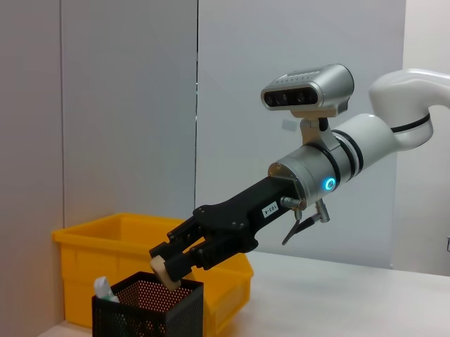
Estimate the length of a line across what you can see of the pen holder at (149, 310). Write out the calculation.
True size ≈ 9.7 cm
Opposite edges: (92, 304), (202, 304)
Size in pixels = 202 - 92 = 110 px
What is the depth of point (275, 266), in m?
0.792
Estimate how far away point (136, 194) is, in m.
0.703
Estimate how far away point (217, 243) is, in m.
0.392
